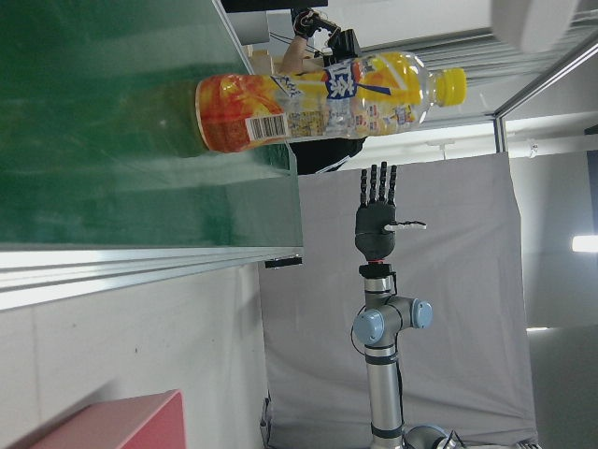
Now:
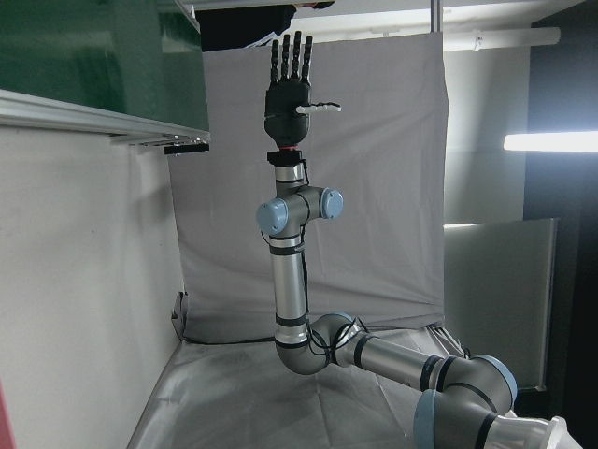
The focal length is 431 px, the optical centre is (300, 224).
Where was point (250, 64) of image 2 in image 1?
[333, 185]
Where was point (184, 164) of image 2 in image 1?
[272, 274]
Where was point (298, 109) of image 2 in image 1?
[386, 228]
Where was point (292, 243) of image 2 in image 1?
[388, 353]
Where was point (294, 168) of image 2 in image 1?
[383, 280]
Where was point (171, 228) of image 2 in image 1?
[260, 334]
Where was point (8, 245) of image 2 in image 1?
[167, 355]
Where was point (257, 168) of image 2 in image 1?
[339, 277]
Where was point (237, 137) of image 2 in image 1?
[321, 249]
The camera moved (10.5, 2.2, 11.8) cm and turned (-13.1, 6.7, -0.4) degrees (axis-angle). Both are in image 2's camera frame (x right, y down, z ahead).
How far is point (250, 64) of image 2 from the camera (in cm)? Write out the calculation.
In image 1: (333, 185)
Lens distortion: small
Without the rotation = (333, 185) rotated by (13.1, -6.7, 0.4) degrees = (283, 82)
Parallax in x = 283 - 250 = 33 px
Pixels from centre = 283 - 300 = -17 px
Depth = (focal length * move right - pixels from centre * move ahead) / parallax = (431 * 10.5 - (-17) * 11.8) / 33 = (4525.5 - (-200.6)) / 33 = 4726.1 / 33 = 143.2 cm
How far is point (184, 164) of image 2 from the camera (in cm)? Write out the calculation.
In image 1: (272, 274)
Lens distortion: small
Without the rotation = (272, 274) rotated by (13.1, -6.7, 0.4) degrees = (221, 175)
Parallax in x = 221 - 184 = 37 px
Pixels from centre = 221 - 300 = -79 px
Depth = (focal length * move right - pixels from centre * move ahead) / parallax = (431 * 10.5 - (-79) * 11.8) / 37 = (4525.5 - (-932.2)) / 37 = 5457.7 / 37 = 147.5 cm
